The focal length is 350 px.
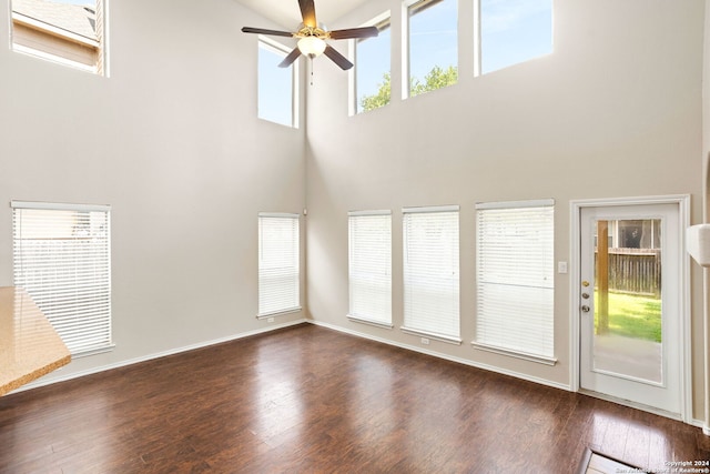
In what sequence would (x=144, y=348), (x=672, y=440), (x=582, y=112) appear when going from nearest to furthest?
(x=672, y=440)
(x=582, y=112)
(x=144, y=348)

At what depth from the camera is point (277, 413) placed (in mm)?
3299

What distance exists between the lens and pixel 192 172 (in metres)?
5.07

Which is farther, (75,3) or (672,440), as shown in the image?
(75,3)

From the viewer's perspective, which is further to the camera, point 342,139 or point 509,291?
point 342,139

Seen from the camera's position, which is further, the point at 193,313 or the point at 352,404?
the point at 193,313

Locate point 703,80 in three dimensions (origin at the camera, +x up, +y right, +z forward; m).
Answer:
(1.33, 2.97, 2.95)

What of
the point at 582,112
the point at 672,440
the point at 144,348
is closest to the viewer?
the point at 672,440

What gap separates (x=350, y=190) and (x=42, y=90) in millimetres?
4018

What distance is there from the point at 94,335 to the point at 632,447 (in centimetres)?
561

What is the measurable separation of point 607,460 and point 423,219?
318cm

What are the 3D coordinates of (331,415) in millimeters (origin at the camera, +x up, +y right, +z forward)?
(-1675, -224, 3256)

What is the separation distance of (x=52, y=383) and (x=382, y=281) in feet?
14.0

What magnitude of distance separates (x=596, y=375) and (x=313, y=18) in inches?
183

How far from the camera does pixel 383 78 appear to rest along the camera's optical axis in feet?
18.1

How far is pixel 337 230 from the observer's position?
6.06 m

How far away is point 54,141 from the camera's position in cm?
394

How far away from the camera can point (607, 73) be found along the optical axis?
3.49 metres

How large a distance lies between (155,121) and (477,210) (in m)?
4.43

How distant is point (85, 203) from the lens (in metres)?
4.15

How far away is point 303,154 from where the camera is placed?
654 cm

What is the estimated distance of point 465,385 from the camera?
388 centimetres

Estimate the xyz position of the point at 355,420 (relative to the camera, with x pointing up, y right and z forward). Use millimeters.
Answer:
(-1676, 5, 3180)
